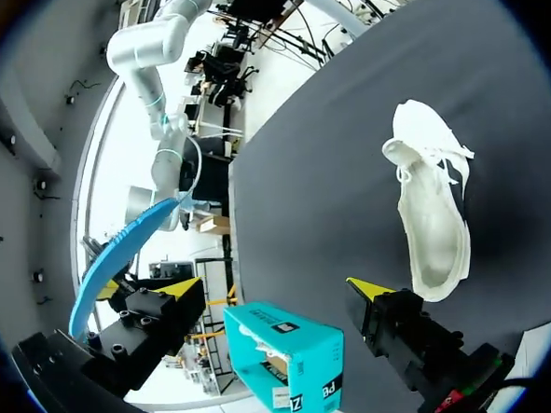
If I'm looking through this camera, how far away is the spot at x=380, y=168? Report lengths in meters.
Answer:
0.322
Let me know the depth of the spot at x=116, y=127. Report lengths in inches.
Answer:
96.4
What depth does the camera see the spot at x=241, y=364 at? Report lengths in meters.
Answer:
0.577
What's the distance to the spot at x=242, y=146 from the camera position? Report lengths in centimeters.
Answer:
293.6
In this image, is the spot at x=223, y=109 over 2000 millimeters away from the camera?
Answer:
Yes.
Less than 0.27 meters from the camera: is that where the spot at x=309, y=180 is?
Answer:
No.
